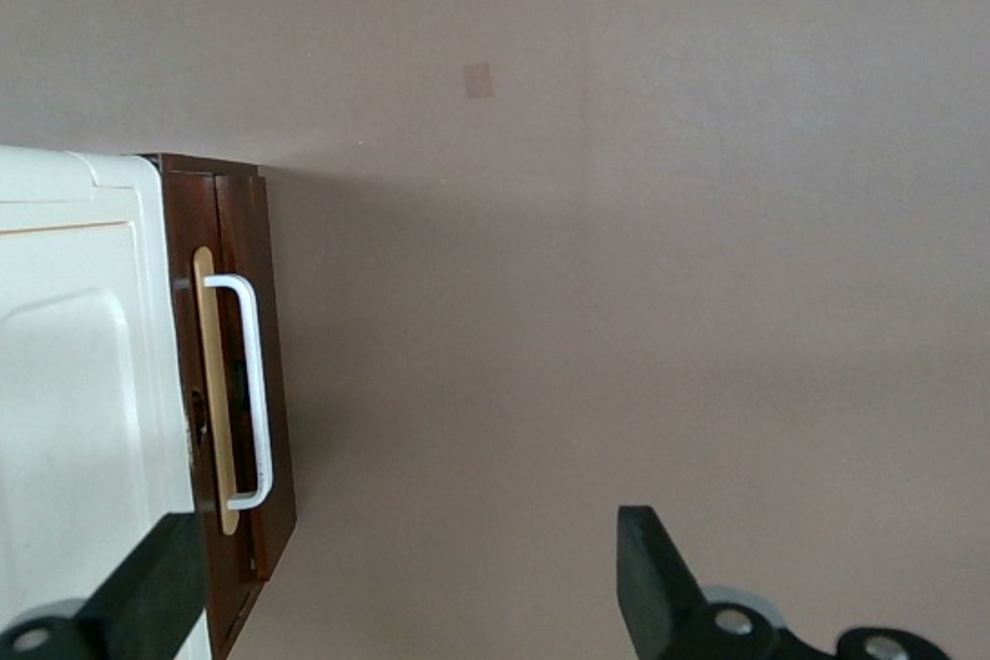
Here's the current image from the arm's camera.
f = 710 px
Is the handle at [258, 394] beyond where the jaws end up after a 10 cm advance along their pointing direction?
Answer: Yes
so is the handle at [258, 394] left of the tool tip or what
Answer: Yes
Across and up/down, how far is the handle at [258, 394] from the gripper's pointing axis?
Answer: 12.7 cm to the left and 9.5 cm down
